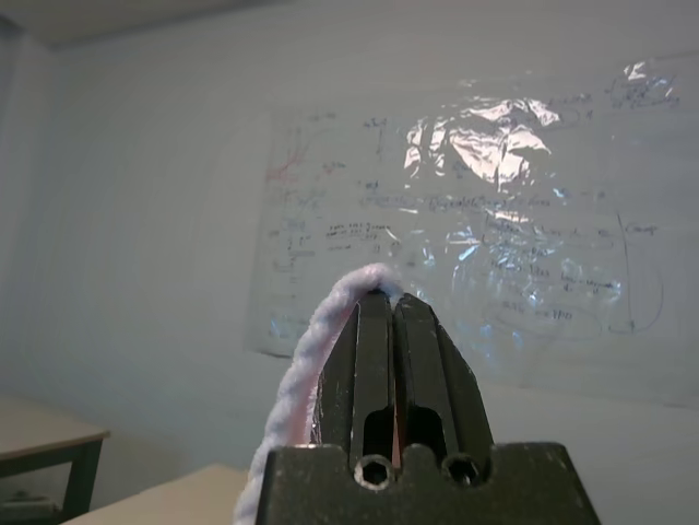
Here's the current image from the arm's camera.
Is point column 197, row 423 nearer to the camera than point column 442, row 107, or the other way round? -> point column 442, row 107
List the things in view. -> A dark gripper, a pale rope, light-topped tables, and a shiny sheet with writing on a wall are in view.
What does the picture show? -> A dark gripper holds a pale rope in front of a wall with a shiny, see-through sheet covered in handwriting.
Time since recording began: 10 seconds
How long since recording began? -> It has been 10 seconds since recording began.
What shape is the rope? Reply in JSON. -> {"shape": "curved"}
